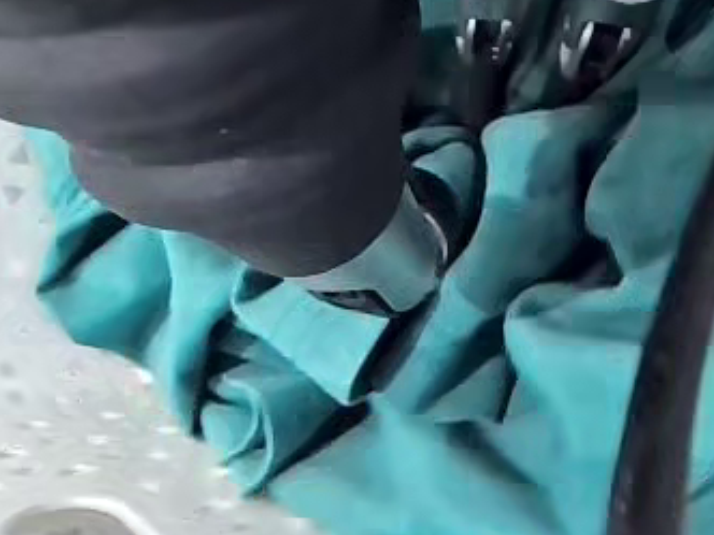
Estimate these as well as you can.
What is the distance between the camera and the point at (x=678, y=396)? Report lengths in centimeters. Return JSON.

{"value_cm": 7.9}

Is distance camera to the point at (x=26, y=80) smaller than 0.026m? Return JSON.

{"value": false}

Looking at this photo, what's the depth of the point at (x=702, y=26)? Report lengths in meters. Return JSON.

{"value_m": 0.116}

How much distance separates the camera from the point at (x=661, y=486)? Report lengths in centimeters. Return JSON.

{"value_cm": 7.1}

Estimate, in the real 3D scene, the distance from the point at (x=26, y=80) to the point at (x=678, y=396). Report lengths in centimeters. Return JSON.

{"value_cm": 7.8}

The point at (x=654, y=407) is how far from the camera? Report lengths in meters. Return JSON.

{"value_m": 0.078}

